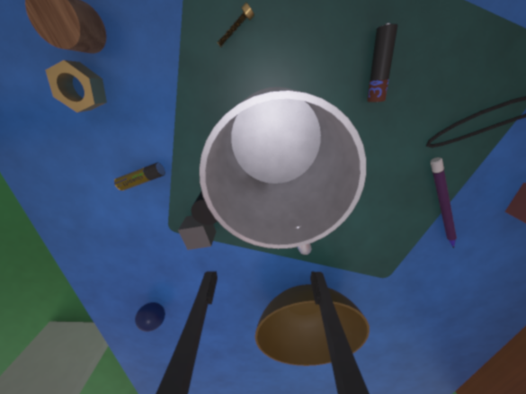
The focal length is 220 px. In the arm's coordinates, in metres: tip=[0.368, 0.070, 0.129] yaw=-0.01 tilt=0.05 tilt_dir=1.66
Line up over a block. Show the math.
Block: at (196, 234)
Where the gripper would land: (265, 188)
Error right in the picture ≈ -0.074 m
Error up in the picture ≈ -0.042 m
Picture right, in the arm's axes = (cos(yaw), sin(yaw)) = (cos(-0.01), sin(-0.01)) = (1.000, -0.010)
Picture up, in the arm's axes = (-sin(yaw), cos(yaw)) = (0.010, 1.000)
Move = error right × picture right + error up × picture up = -0.074 × (1.000, -0.010) + (-0.042) × (0.010, 1.000) = (-0.074, -0.041) m
Target = tip + move = (0.368, 0.070) + (-0.074, -0.041) = (0.294, 0.029) m
Distance to move = √((-0.074)² + (-0.041)²) = 0.085 m
Lined up already (within 0.02 m)? 0.085 ≥ 0.02, so no
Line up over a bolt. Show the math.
Bolt: at (236, 24)
Where the gripper would land: (265, 188)
Error right in the picture ≈ -0.021 m
Error up in the picture ≈ 0.135 m
Picture right, in the arm's axes = (cos(yaw), sin(yaw)) = (cos(-0.01), sin(-0.01)) = (1.000, -0.010)
Picture up, in the arm's axes = (-sin(yaw), cos(yaw)) = (0.010, 1.000)
Move = error right × picture right + error up × picture up = -0.021 × (1.000, -0.010) + 0.135 × (0.010, 1.000) = (-0.020, 0.135) m
Target = tip + move = (0.368, 0.070) + (-0.020, 0.135) = (0.348, 0.205) m
Distance to move = √((-0.020)² + 0.135²) = 0.136 m
Lined up already (within 0.02 m)? 0.136 ≥ 0.02, so no
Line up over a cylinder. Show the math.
Cylinder: at (67, 23)
Where the gripper would land: (265, 188)
Error right in the picture ≈ -0.133 m
Error up in the picture ≈ 0.131 m
Picture right, in the arm's axes = (cos(yaw), sin(yaw)) = (cos(-0.01), sin(-0.01)) = (1.000, -0.010)
Picture up, in the arm's axes = (-sin(yaw), cos(yaw)) = (0.010, 1.000)
Move = error right × picture right + error up × picture up = -0.133 × (1.000, -0.010) + 0.131 × (0.010, 1.000) = (-0.132, 0.132) m
Target = tip + move = (0.368, 0.070) + (-0.132, 0.132) = (0.236, 0.202) m
Distance to move = √((-0.132)² + 0.132²) = 0.187 m
Lined up already (within 0.02 m)? 0.187 ≥ 0.02, so no
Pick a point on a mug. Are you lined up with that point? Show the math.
Mug: at (282, 169)
Where the gripper would land: (265, 188)
Error right in the picture ≈ 0.018 m
Error up in the picture ≈ 0.023 m
Picture right, in the arm's axes = (cos(yaw), sin(yaw)) = (cos(-0.01), sin(-0.01)) = (1.000, -0.010)
Picture up, in the arm's axes = (-sin(yaw), cos(yaw)) = (0.010, 1.000)
Move = error right × picture right + error up × picture up = 0.018 × (1.000, -0.010) + 0.023 × (0.010, 1.000) = (0.018, 0.023) m
Target = tip + move = (0.368, 0.070) + (0.018, 0.023) = (0.386, 0.093) m
Distance to move = √(0.018² + 0.023²) = 0.029 m
Lined up (within 0.02 m)? 0.029 ≥ 0.02, so no
